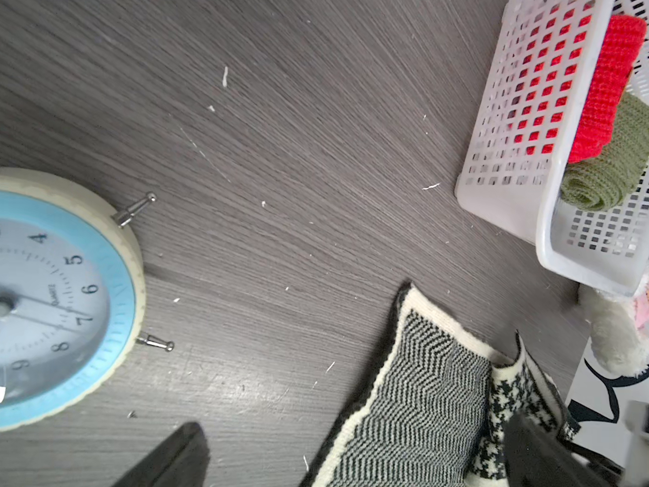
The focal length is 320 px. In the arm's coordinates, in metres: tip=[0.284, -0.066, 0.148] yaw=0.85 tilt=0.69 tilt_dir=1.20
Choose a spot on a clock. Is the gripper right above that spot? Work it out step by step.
Clock: pixel (18, 291)
Spot straight below the gripper: (216, 306)
Error right in the image ≈ -0.075 m
Error up in the image ≈ 0.038 m
Image right, in the arm's axes = (cos(yaw), sin(yaw)) = (cos(0.85), sin(0.85)) = (0.660, 0.751)
Image up, in the arm's axes = (-sin(yaw), cos(yaw)) = (-0.751, 0.660)
Move = error right × image right + error up × image up = -0.075 × (0.660, 0.751) + 0.038 × (-0.751, 0.660) = (-0.078, -0.031) m
New position = tip + move = (0.284, -0.066) + (-0.078, -0.031) = (0.206, -0.097) m
Length of the move = √((-0.078)² + (-0.031)²) = 0.084 m
Lined up (within 0.02 m)? 0.084 ≥ 0.02, so no
